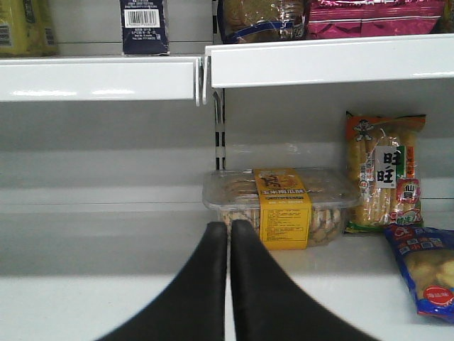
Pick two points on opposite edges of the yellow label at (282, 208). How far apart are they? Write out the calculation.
Physical size ≈ 7.3 cm
Endpoints: (261, 211), (311, 205)
Apparent size = √((311 − 261)² + (211 − 205)²) = 50 px
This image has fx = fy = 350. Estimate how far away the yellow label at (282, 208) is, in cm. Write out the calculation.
Depth = focal length × physical size / apparent size = 350 × 7.3 / 50 = 51.1 cm
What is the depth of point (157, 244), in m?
0.580
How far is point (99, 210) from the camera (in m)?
0.689
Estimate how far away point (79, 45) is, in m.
0.598
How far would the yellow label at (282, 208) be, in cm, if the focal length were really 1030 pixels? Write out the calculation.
Depth = focal length × physical size / apparent size = 1030 × 7.3 / 50 = 150.4 cm
